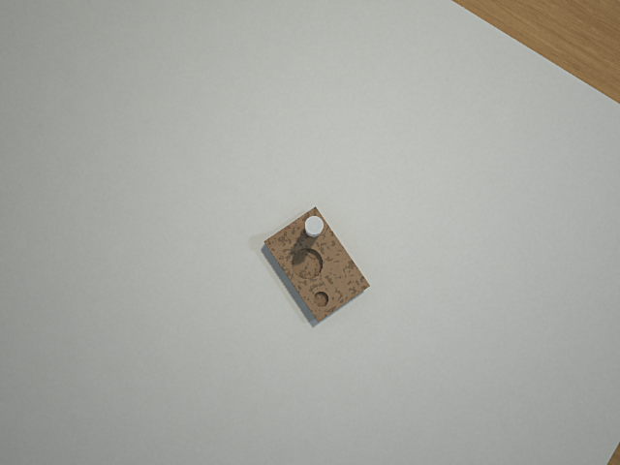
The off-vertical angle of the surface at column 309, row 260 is 90 deg.
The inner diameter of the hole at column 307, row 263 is 2.8 centimeters.
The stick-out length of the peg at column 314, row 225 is 3.6 centimeters.
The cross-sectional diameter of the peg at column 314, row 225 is 1.5 centimeters.
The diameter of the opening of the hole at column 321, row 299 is 1.4 centimeters.
